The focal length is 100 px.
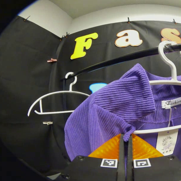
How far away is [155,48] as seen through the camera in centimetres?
13.4

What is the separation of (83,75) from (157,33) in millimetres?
763

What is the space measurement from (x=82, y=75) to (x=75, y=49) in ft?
1.143

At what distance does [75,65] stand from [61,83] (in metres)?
0.237

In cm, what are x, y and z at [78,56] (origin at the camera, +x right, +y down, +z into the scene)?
(-13.7, -35.5, 87.0)

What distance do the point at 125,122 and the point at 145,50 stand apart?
0.521 feet

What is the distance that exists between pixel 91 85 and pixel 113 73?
201 mm

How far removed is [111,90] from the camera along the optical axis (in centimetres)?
13.1

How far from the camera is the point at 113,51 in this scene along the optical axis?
0.710 meters

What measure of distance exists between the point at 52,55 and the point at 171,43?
1.135 m

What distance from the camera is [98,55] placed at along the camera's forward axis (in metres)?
0.770

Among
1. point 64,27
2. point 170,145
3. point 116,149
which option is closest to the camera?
point 116,149

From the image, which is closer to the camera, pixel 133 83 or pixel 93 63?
pixel 133 83

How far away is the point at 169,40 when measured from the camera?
46.9cm

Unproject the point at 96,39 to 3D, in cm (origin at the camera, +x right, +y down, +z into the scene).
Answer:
(1.8, -54.7, 80.5)

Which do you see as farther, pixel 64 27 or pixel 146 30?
pixel 64 27

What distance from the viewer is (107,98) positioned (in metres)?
0.131

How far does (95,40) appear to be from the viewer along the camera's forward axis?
813mm

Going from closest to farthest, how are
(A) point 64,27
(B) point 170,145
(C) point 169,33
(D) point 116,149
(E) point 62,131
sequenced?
(D) point 116,149, (B) point 170,145, (C) point 169,33, (E) point 62,131, (A) point 64,27

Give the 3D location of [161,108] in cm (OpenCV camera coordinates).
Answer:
(12.4, 4.0, 13.5)

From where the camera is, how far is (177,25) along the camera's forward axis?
0.407 meters

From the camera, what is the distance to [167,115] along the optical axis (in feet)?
0.427
